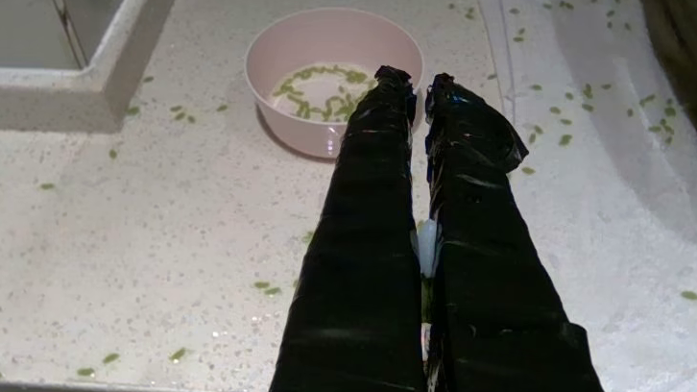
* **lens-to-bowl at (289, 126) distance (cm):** 39.5
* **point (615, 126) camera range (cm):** 43.5
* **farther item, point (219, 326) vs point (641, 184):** point (641, 184)
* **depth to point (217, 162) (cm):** 41.2
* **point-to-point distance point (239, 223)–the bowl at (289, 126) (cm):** 6.8
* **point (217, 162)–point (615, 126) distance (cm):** 27.6
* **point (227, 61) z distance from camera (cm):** 47.2
